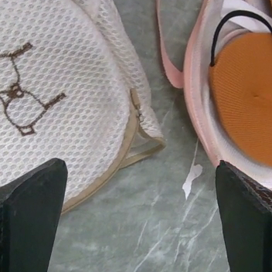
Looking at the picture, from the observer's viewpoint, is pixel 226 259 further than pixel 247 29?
Yes

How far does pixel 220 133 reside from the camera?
0.272 metres

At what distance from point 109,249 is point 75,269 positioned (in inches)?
1.19

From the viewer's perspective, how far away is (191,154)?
0.306 meters

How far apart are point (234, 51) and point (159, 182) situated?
0.128 metres

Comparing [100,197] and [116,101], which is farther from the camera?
[100,197]

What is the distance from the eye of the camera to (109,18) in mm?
240

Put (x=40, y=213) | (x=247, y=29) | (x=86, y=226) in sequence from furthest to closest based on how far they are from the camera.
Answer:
(x=247, y=29), (x=86, y=226), (x=40, y=213)

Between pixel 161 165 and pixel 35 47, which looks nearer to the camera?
pixel 35 47

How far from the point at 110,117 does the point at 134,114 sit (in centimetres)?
1.6

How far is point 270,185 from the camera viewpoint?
1.014ft

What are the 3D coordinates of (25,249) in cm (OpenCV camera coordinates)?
(-3.4, 3.5, 10.6)

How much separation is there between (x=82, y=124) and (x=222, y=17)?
160 millimetres

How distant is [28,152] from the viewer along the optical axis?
0.702ft

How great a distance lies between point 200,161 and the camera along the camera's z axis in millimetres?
310

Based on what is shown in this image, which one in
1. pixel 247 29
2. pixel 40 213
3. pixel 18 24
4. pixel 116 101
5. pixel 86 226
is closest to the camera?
pixel 40 213

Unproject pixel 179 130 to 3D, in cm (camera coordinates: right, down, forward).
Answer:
(3.9, -0.5, 29.8)

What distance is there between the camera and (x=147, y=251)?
29.3 centimetres

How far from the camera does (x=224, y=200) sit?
0.129m

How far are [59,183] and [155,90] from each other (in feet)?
0.536

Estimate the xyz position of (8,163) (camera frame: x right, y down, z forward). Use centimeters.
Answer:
(-7.7, 1.7, 20.8)

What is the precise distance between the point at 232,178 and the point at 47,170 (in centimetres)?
6.8

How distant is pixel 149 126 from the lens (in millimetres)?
257
